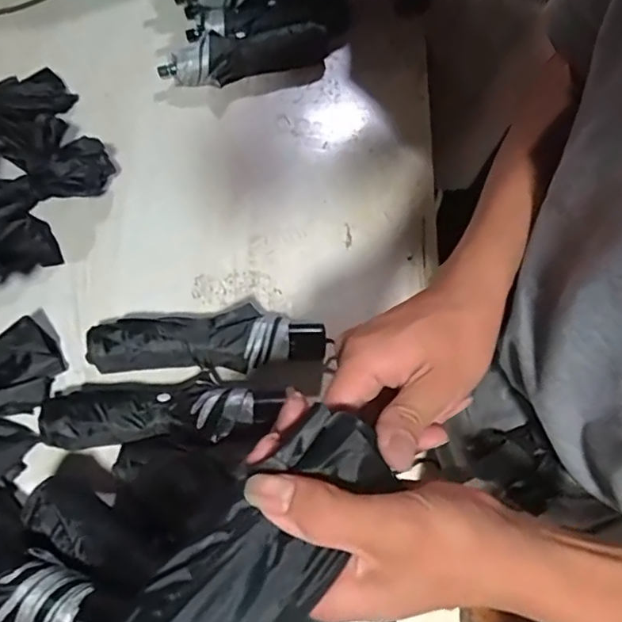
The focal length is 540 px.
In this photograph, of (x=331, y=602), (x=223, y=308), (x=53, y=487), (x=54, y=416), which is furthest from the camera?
(x=223, y=308)

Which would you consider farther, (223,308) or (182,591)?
(223,308)

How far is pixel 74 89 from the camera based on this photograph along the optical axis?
2.331 feet

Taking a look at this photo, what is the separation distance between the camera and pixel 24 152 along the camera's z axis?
0.610m

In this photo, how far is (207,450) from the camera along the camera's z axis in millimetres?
500

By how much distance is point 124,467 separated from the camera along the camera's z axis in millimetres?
494

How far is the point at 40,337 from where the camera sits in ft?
1.806

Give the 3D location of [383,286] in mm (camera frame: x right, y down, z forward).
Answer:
(85, -29, 626)

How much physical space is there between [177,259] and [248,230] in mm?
91

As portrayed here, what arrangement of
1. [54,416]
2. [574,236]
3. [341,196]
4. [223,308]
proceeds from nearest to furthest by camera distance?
[574,236]
[54,416]
[223,308]
[341,196]

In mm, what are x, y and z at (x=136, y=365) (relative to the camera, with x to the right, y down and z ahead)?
(-176, 55, 544)

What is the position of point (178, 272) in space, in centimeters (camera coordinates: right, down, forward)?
(-15.2, -4.4, 61.9)

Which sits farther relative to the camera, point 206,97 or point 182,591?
point 206,97

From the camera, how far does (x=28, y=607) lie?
386 millimetres

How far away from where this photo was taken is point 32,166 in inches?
23.85

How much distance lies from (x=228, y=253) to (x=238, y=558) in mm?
442

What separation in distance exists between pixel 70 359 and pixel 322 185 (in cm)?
35.9

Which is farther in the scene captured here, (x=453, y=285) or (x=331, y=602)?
(x=453, y=285)

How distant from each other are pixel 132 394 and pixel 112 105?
1.343 feet

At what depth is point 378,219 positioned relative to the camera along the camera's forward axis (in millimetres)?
655

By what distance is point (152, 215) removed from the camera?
2.139 ft

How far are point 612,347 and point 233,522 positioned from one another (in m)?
0.209

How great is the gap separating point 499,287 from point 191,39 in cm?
61.0
